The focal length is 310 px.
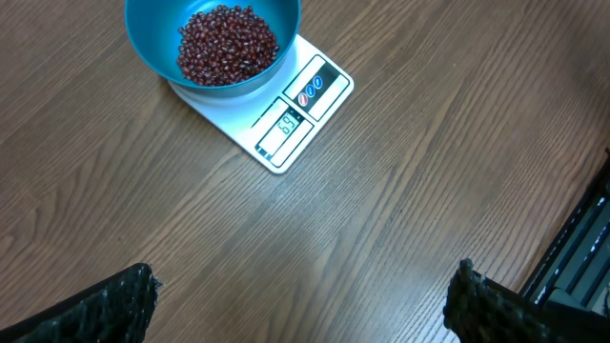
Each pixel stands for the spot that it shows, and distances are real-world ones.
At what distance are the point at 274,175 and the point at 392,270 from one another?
17.7cm

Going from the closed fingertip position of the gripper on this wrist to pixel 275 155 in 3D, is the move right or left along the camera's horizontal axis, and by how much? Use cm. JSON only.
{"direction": "left", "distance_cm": 3.4}

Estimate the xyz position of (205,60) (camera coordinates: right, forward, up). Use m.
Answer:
(-0.111, 0.337, 0.122)

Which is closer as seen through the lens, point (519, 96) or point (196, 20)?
point (196, 20)

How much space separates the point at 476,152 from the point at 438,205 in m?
0.086

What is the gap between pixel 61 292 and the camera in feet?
1.097

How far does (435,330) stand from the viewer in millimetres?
351

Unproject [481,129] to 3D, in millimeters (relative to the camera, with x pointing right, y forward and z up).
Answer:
(227, 398, 56)

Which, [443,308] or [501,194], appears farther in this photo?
[501,194]

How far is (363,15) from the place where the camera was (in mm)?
418

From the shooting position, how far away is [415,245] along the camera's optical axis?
367 millimetres

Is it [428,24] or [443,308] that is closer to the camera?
[443,308]

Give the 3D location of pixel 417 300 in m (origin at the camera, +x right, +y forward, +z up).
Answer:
(0.129, 0.356, -0.148)

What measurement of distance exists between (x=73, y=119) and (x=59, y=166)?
5.8 cm

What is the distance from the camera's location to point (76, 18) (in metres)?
0.394

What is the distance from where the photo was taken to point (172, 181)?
0.363 metres

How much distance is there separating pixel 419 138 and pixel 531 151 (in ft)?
0.486

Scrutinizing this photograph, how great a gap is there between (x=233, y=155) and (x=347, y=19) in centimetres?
23.8

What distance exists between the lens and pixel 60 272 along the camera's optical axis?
33.8cm

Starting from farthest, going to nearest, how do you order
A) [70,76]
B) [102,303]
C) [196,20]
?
[70,76] → [196,20] → [102,303]

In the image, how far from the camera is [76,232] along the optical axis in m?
0.347

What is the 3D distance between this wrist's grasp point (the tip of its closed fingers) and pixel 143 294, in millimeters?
47

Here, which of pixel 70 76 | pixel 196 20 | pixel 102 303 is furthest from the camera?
pixel 70 76

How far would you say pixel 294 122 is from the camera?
366 millimetres

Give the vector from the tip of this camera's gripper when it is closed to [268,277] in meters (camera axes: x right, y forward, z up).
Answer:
(-0.042, 0.256, -0.086)

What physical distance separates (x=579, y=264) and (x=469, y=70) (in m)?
0.273

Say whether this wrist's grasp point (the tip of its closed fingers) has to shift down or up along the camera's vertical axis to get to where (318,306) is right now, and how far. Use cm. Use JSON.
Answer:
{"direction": "down", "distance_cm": 11.8}
